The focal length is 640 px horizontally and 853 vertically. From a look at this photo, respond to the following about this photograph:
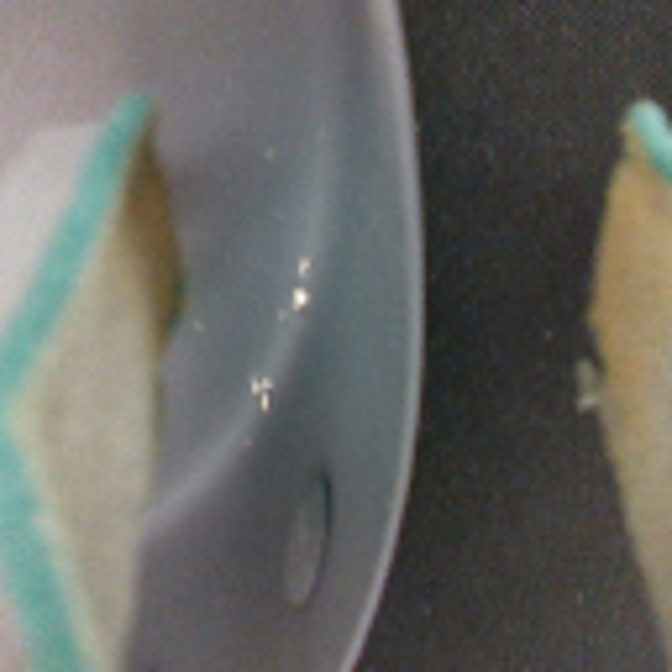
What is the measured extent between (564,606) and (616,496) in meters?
0.018

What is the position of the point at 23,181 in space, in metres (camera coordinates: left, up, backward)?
(0.035, 0.014, -0.073)

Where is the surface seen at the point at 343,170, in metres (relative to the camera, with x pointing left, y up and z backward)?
(-0.001, 0.014, -0.069)

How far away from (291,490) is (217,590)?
14 mm

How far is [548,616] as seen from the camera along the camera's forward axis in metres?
0.106

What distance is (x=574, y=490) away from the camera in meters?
0.095

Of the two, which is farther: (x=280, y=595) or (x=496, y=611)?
(x=496, y=611)

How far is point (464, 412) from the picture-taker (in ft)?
0.296

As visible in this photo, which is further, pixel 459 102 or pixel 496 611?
pixel 496 611

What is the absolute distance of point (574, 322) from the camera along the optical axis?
0.277 feet

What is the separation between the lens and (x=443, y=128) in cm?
7.4

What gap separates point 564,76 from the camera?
0.236ft

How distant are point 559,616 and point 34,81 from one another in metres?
0.096

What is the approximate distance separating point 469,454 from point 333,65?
0.047 metres

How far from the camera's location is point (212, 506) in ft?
0.271

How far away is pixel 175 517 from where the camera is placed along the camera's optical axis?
86 millimetres

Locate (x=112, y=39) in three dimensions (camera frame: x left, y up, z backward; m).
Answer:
(0.024, 0.024, -0.069)

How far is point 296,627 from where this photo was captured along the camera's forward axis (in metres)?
0.066

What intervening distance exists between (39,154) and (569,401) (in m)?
0.071

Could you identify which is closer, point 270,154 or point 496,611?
point 270,154
